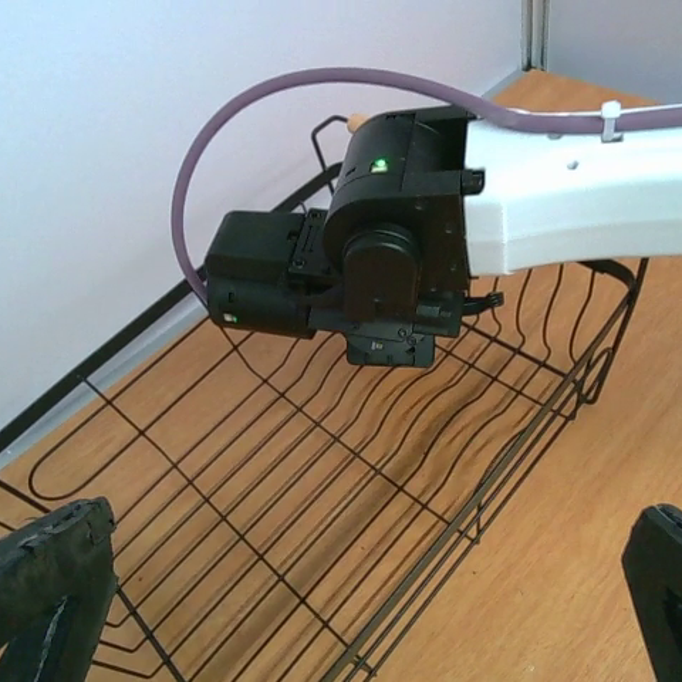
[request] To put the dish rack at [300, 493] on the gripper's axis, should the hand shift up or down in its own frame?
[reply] Down
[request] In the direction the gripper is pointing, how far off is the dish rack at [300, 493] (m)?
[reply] 0.316 meters
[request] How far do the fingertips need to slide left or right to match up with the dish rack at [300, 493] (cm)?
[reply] Left 6.5 centimeters
